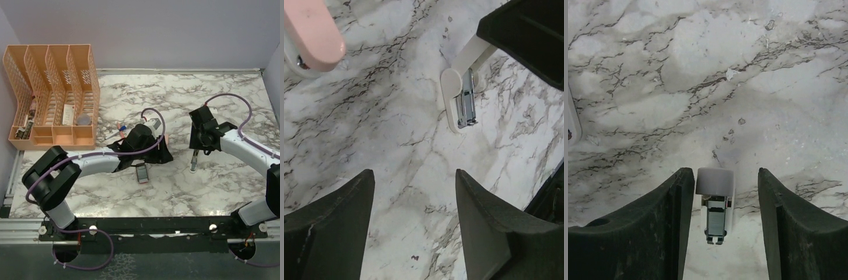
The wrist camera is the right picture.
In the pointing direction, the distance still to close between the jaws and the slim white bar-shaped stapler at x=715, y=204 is 1.1 centimeters.
